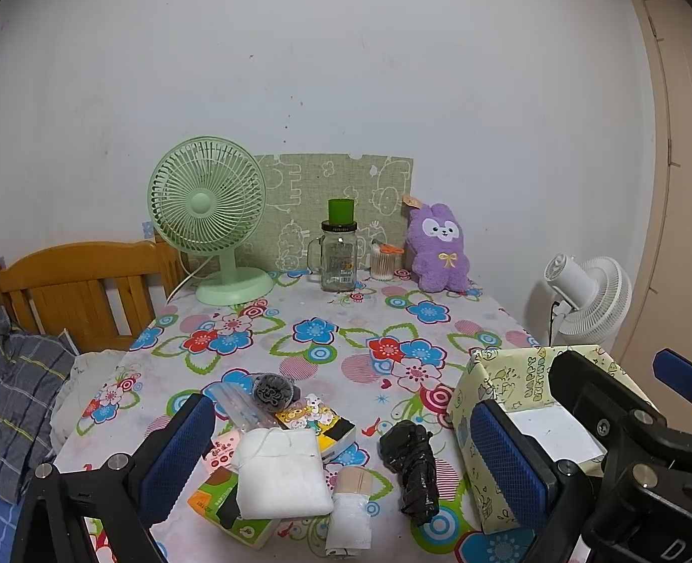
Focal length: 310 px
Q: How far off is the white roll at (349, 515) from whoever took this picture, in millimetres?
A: Approximately 196 mm.
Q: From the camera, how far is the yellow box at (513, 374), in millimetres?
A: Estimated at 285 mm.
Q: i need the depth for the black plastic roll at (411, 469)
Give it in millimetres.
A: About 223 mm from the camera.
